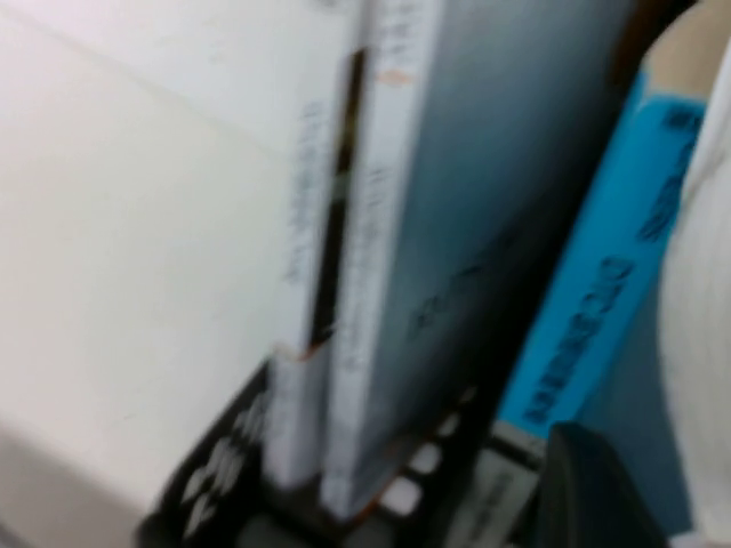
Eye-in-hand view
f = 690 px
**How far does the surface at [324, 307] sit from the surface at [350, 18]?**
8.8 cm

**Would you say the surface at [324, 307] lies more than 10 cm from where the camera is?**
yes

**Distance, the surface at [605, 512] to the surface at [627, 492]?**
0.7 cm

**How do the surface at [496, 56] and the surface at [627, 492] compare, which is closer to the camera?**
the surface at [627, 492]

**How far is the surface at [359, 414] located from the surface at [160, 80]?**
33.8 cm

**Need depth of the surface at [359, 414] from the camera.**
23.1 cm

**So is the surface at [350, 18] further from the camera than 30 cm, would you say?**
no

